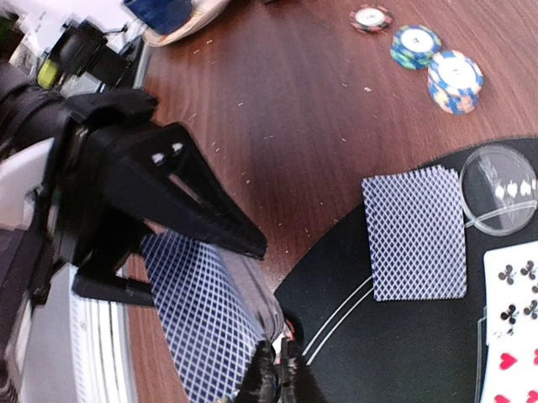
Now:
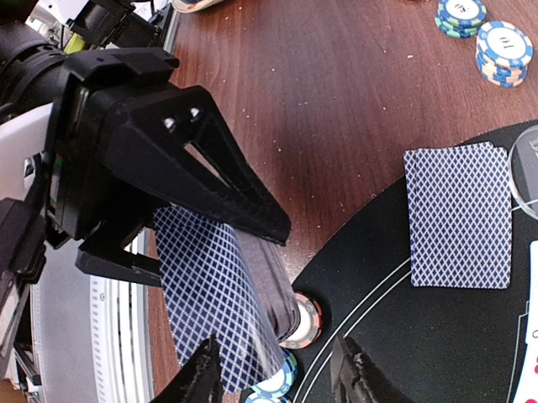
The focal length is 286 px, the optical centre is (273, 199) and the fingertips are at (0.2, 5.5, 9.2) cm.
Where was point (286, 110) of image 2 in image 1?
[252, 143]
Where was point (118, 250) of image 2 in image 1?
[111, 275]
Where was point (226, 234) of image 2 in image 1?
[209, 255]
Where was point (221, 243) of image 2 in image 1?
[205, 263]
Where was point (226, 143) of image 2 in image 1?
[204, 173]
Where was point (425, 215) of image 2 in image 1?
[384, 236]
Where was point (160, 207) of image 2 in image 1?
[145, 235]
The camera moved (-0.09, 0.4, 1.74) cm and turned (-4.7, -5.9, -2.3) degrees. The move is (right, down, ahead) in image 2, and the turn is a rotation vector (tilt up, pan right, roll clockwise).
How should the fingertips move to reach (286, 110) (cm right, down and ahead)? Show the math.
Same point in image 1: (252, 143)
Lens distortion: small
With the camera's turn undone = (252, 143) rotated by (4.7, 5.9, 2.3) degrees = (284, 118)
Parallax in y = 118 - 110 = 8 px, too small to triangulate
Depth by eye ~ 23.3 cm
Right of the camera ~ 1.1 cm
Down from the camera ~ -7.5 cm
Offset = (right, down, depth) - fingertips = (1.1, -7.5, 23.3) - (0.2, 5.5, 9.2) = (0.9, -13.0, 14.1) cm
Would closing now pinch that exact spot? no
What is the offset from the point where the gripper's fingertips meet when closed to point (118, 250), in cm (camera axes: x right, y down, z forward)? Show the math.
Same point in image 1: (111, 275)
Lens distortion: too large to triangulate
Depth by eye ~ 11.7 cm
Right of the camera ~ -7.1 cm
Down from the camera ~ 2.4 cm
Offset = (right, down, depth) - fingertips = (-7.1, 2.4, 11.7) - (0.2, 5.5, 9.2) = (-7.3, -3.1, 2.5) cm
Would closing now pinch that exact spot? no
